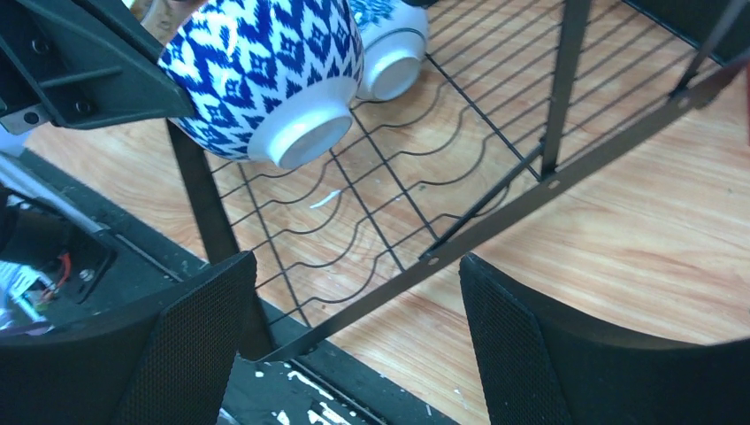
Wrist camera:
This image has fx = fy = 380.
right or left: the blue-and-white bowl at (264, 57) position relative to gripper in the photo?
Left
is the blue-and-white bowl at (264, 57) left or right of the dish rack at (561, 79) in this picture?
Left
